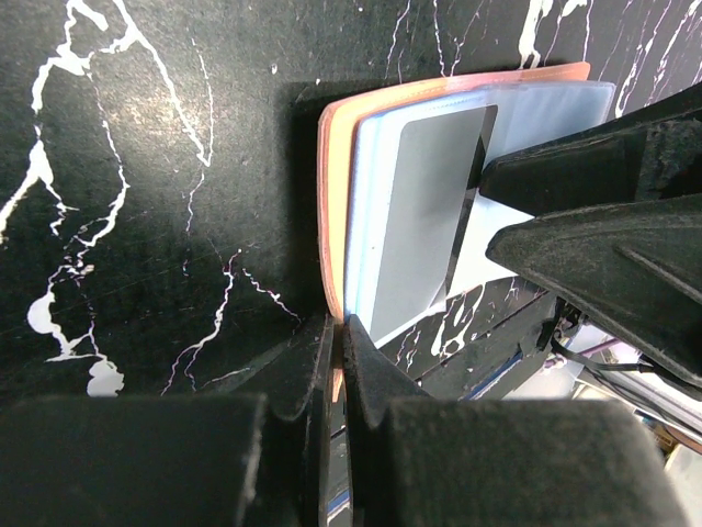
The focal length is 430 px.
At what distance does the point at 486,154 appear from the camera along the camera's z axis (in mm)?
160

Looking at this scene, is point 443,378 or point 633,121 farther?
point 443,378

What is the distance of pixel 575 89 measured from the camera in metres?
0.172

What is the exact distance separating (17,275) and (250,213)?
0.170 ft

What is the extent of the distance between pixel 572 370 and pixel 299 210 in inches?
25.95

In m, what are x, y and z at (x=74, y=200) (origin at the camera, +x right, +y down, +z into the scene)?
(-0.052, -0.013, 0.083)

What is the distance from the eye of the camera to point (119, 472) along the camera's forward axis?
0.030 m

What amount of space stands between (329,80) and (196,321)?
7.3cm

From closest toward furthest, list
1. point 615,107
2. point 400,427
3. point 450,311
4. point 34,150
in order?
point 400,427 < point 34,150 < point 450,311 < point 615,107

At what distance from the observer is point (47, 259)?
85 mm

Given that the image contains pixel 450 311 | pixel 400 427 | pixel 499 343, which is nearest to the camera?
pixel 400 427

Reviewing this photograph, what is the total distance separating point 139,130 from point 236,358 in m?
0.076

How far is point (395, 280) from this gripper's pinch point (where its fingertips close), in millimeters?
26

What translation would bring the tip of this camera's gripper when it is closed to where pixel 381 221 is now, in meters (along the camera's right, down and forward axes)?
(0.014, -0.033, -0.016)

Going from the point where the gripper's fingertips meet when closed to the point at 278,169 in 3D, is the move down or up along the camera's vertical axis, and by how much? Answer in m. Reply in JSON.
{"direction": "up", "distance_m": 0.044}

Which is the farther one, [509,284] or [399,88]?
[509,284]

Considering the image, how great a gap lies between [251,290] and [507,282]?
0.638 feet

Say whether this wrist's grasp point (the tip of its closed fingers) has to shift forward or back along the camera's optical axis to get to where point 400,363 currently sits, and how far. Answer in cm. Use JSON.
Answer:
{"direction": "forward", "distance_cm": 7.1}

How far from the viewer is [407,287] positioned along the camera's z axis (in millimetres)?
165

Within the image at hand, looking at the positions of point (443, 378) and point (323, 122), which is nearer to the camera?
point (323, 122)

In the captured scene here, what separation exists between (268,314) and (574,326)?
0.379 meters

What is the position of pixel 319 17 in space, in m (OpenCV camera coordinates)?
(-0.005, -0.058, 0.099)

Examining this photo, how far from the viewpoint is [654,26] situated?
236mm

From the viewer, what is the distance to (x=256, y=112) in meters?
0.100

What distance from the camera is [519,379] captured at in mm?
426

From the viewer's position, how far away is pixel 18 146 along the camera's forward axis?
0.240 feet

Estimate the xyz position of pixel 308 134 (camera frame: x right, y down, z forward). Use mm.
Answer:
(-9, -35, 113)
